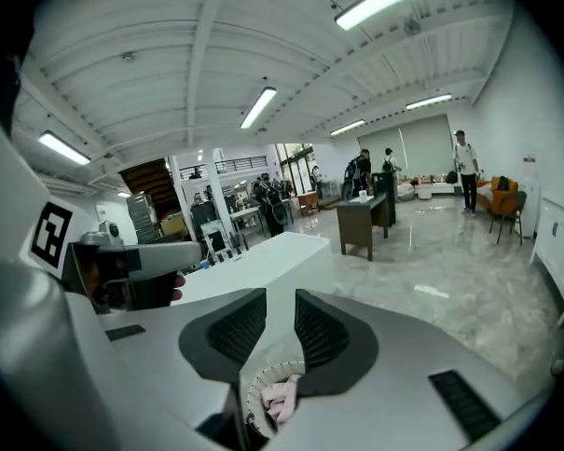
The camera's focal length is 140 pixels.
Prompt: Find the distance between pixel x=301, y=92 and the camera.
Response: 2.043 m

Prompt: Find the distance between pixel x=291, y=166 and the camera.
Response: 5.132 m

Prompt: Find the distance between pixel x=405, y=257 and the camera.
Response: 1.440 m

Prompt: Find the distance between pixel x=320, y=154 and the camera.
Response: 5.462 m

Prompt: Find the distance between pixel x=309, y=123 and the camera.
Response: 3.613 m

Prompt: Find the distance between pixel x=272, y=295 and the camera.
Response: 0.914 m

